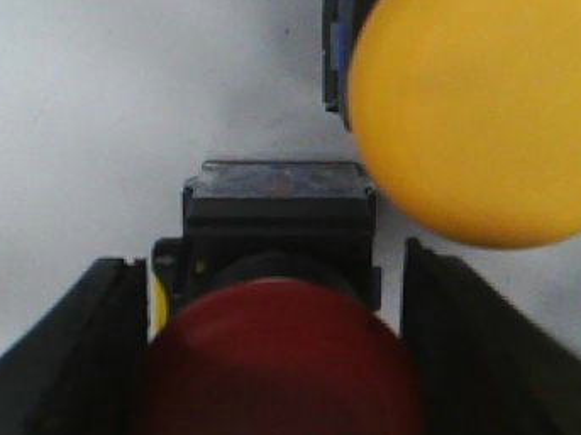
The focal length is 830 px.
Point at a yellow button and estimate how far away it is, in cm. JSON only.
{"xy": [517, 71], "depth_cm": 9.4}
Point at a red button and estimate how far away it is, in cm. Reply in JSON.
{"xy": [280, 405], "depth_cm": 10.4}
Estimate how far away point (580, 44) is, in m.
0.094
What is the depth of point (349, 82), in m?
0.100
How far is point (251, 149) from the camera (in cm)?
17.5
